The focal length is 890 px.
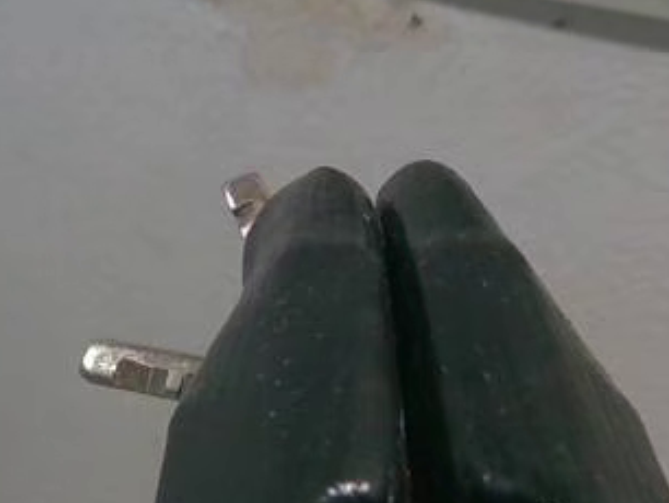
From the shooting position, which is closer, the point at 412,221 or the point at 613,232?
the point at 412,221

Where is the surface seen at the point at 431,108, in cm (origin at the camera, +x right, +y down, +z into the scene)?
(3.7, -5.5, 33.6)

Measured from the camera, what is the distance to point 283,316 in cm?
6.9

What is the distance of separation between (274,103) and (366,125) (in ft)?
0.127

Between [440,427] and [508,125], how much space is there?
11.00 inches

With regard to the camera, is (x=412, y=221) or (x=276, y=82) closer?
(x=412, y=221)

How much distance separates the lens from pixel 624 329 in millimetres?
358

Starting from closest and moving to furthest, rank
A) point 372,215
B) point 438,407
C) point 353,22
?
1. point 438,407
2. point 372,215
3. point 353,22

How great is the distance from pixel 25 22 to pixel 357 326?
34.5cm

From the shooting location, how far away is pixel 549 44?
31.2cm

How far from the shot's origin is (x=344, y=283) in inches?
2.82

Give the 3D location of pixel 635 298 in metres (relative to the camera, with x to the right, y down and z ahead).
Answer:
(0.116, 0.017, 0.351)

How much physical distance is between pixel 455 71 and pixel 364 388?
0.277m

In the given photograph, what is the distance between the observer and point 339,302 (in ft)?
0.228

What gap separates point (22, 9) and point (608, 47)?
0.239 metres

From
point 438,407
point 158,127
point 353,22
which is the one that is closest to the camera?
point 438,407

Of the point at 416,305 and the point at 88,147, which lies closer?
the point at 416,305

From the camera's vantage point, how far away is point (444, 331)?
6.9 centimetres

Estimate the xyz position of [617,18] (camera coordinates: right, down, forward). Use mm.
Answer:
(97, -80, 302)

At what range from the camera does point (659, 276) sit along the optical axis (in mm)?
344

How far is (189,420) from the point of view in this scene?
0.213 ft

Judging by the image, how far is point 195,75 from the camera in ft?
1.172

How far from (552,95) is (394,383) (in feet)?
0.897
